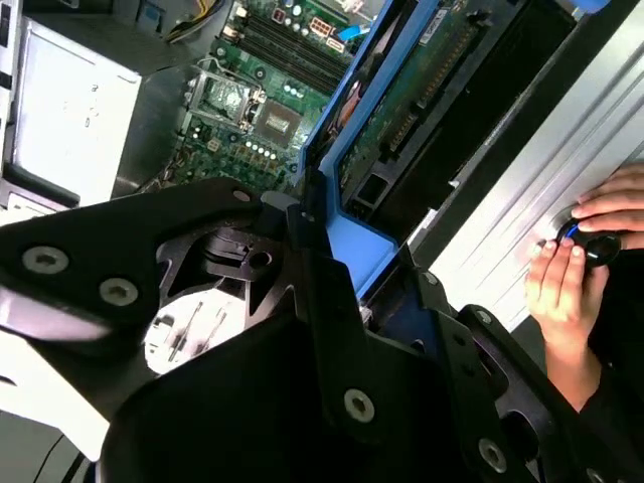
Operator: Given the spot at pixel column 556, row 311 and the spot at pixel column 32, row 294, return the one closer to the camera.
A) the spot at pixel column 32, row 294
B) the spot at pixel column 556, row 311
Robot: A)
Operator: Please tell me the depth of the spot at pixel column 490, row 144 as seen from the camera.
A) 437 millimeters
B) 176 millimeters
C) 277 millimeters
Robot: C)
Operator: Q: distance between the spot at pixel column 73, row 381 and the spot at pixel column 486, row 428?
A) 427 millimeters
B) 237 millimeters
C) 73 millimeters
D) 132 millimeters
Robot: C)
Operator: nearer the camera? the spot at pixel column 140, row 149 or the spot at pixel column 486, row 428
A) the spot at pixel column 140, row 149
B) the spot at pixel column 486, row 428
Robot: B)
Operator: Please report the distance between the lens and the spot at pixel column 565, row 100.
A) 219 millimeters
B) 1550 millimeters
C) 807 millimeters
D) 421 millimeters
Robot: D)
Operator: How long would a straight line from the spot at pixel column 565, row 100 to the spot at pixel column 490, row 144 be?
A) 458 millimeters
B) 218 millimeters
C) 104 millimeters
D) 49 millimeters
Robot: B)
